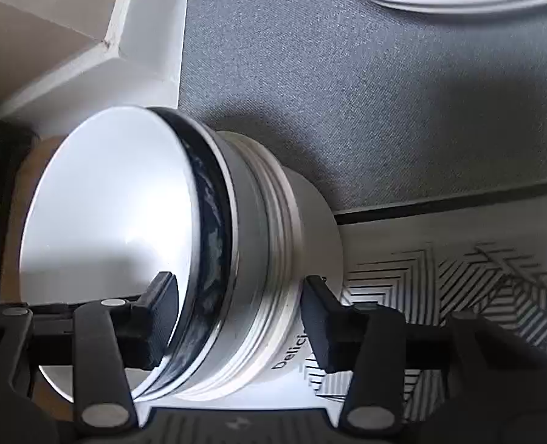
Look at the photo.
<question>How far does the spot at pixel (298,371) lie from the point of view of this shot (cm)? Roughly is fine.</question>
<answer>~21 centimeters</answer>
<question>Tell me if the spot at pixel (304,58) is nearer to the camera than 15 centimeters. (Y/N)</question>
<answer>N</answer>
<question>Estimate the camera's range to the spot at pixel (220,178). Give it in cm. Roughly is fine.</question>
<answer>~14 centimeters</answer>
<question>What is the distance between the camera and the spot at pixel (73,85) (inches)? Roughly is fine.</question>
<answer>~14 inches</answer>
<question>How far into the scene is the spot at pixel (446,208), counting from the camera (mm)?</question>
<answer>~177 millimeters</answer>
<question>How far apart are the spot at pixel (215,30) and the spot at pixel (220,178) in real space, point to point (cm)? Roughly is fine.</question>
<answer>~19 centimeters</answer>
